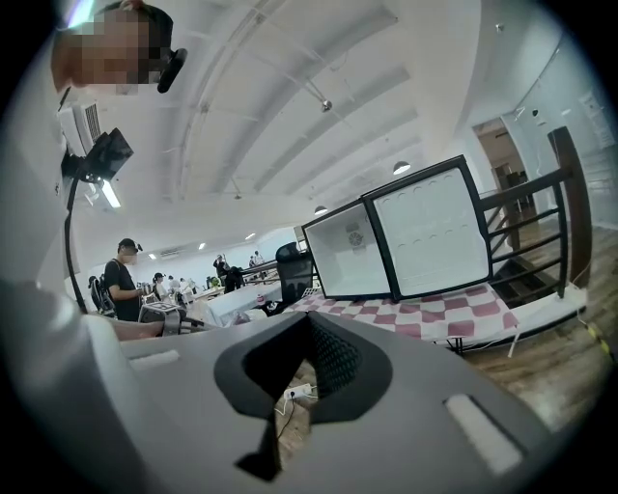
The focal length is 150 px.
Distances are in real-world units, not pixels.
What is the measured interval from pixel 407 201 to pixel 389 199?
72 mm

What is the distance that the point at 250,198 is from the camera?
195.25 inches

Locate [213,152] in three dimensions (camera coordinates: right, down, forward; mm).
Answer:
(-2258, -2156, 2757)

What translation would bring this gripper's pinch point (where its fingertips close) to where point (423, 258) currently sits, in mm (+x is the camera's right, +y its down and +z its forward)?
(456, 3, 383)

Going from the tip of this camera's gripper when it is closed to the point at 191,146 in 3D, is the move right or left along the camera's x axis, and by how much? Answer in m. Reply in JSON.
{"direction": "left", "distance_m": 2.216}

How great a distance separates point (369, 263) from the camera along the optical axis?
2.980 ft

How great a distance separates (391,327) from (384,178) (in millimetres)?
5946

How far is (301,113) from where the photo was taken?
2.623 meters

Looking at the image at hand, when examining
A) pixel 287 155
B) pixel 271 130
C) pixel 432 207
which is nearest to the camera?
pixel 432 207

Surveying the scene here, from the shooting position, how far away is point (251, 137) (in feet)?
9.026

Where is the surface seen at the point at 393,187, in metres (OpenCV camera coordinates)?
(0.331, -0.222, 0.508)

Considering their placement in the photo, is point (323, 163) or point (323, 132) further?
point (323, 163)

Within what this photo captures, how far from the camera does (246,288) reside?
2142mm

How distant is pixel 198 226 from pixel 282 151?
3373 mm

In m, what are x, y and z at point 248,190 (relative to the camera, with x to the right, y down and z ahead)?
(-2.152, -1.895, 4.783)

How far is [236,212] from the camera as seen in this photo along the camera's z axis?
460.3 centimetres

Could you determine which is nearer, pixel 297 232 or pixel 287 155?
pixel 287 155

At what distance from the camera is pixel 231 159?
3262 mm

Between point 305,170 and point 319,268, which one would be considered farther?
point 305,170

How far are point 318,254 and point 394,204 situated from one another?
0.546 meters

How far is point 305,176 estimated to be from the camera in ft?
16.930

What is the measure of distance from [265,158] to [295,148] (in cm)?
94.8

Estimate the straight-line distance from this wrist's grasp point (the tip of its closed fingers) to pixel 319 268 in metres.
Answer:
0.807

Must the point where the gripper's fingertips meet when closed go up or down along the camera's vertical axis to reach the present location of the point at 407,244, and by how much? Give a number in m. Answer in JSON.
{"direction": "up", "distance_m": 0.051}

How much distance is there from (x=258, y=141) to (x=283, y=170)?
1656 mm

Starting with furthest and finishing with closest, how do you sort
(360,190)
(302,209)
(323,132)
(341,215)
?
(302,209) → (360,190) → (323,132) → (341,215)

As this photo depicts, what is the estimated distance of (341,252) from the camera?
102.8 cm
